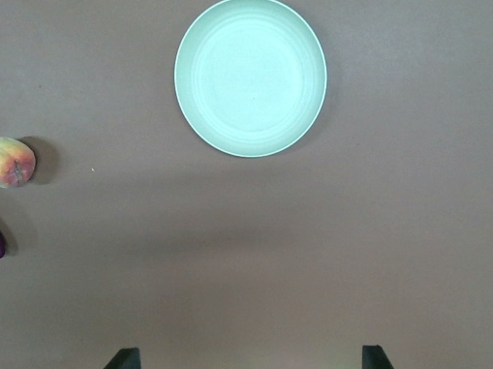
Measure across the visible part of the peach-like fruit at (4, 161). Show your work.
True span: about 7.7 cm
Edge pixels: (4, 138), (4, 187)
Apparent span = 187 - 138 = 49 px
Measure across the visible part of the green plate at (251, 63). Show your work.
True span: about 22.4 cm
Edge pixels: (174, 76), (325, 76)
Apparent span = 325 - 174 = 151 px
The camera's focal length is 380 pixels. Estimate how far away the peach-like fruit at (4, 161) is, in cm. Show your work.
Distance = focal length * true span / apparent span = 380 * 7.7 / 49 = 59.7 cm
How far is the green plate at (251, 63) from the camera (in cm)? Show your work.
Distance = focal length * true span / apparent span = 380 * 22.4 / 151 = 56.4 cm
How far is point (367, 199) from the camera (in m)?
0.619
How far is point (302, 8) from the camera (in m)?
0.540
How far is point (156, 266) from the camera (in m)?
0.672
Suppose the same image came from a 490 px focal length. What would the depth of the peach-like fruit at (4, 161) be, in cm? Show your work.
Distance = focal length * true span / apparent span = 490 * 7.7 / 49 = 77.0 cm
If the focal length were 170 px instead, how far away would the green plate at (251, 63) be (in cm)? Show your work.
Distance = focal length * true span / apparent span = 170 * 22.4 / 151 = 25.2 cm
